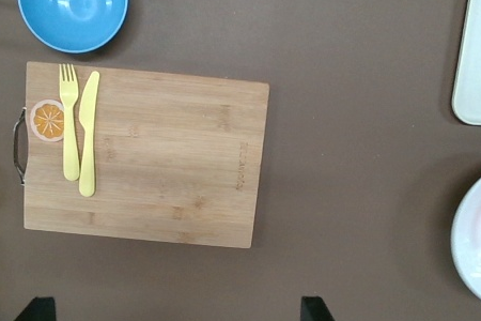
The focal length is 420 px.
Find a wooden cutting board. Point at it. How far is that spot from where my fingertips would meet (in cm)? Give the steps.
Where the fingertips would meet: at (179, 305), depth ≈ 16.4 cm
Wooden cutting board: at (179, 138), depth ≈ 57.3 cm
Forward = object depth − fingertip depth = 57.3 − 16.4 = 40.9 cm
Right of the fingertips ≈ -2.6 cm
Down from the fingertips ≈ -7.7 cm
Straight-line distance = √(forward² + right² + down²) = √(40.9² + (-2.6)² + (-7.7)²) = 41.7 cm
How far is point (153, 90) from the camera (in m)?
0.56
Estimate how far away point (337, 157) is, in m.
0.59
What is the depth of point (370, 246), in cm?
61.7
